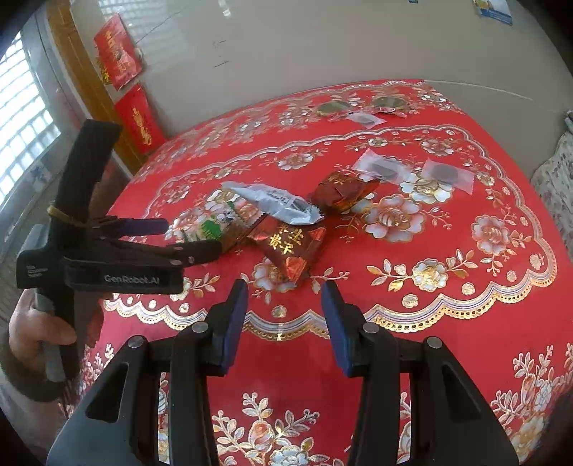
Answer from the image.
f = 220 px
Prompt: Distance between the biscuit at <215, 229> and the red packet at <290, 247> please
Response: 9 centimeters

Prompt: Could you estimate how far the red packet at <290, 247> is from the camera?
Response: 17 centimeters

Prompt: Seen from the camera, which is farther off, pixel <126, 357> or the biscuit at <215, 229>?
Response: The biscuit at <215, 229>

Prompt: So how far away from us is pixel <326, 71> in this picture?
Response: 46 centimeters

